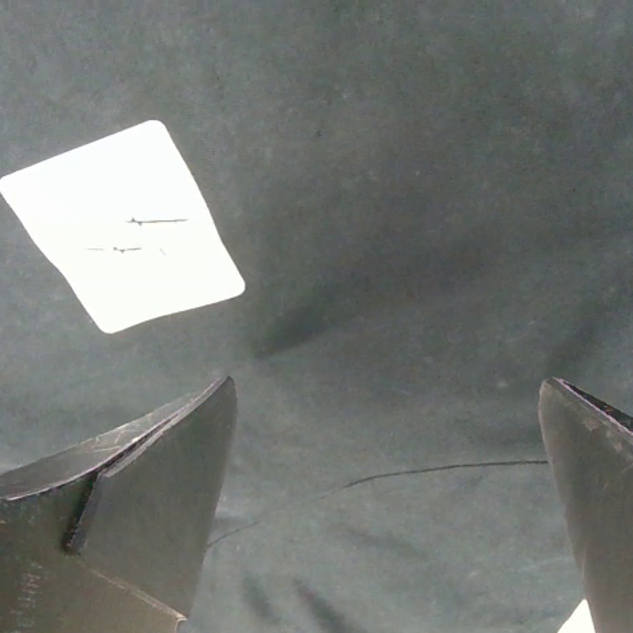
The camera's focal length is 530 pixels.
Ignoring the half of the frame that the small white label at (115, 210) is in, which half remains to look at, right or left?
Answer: Right
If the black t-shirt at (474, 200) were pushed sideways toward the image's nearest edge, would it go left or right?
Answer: Right
